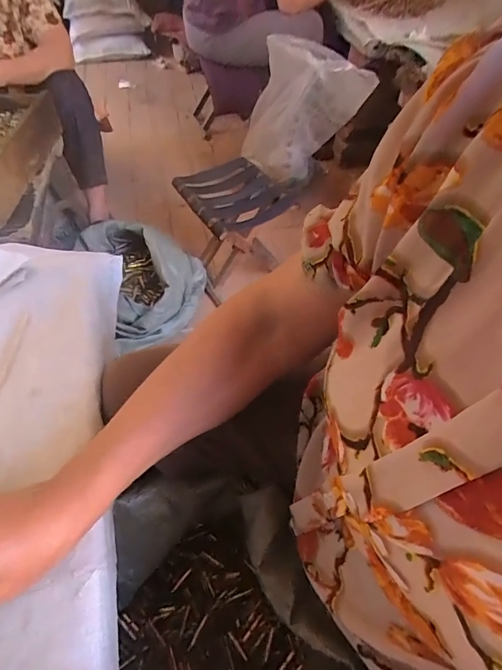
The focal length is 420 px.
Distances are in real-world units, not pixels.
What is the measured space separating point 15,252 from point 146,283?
24.96 inches

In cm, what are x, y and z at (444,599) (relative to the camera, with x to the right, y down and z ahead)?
(9.5, 13.0, 20.6)

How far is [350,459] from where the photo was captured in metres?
0.26

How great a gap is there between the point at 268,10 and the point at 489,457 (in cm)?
190.7

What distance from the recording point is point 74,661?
0.30 metres

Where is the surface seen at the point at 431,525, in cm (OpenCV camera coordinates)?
(9.0, 9.5, 20.8)

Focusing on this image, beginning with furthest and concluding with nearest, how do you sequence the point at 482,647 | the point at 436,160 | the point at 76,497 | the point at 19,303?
the point at 19,303 → the point at 76,497 → the point at 436,160 → the point at 482,647

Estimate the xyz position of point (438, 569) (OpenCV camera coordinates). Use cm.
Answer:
(9.3, 11.6, 20.7)

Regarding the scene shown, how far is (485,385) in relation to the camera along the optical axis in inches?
7.65

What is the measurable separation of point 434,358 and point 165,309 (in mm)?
962

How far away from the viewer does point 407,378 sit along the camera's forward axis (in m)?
0.23

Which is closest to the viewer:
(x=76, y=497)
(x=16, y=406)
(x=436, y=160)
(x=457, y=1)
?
(x=436, y=160)

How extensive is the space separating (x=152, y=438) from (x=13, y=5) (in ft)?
4.44

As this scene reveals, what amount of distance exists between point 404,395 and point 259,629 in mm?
490

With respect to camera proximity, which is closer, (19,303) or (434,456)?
(434,456)

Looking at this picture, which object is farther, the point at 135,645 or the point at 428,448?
the point at 135,645

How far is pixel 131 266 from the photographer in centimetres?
122.1

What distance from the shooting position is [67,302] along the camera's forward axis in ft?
1.72

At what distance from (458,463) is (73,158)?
131.0cm

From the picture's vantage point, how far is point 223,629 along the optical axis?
0.55 metres

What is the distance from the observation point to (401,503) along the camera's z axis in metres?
0.22

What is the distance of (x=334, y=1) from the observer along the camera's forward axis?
1.65 m

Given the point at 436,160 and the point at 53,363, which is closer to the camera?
the point at 436,160
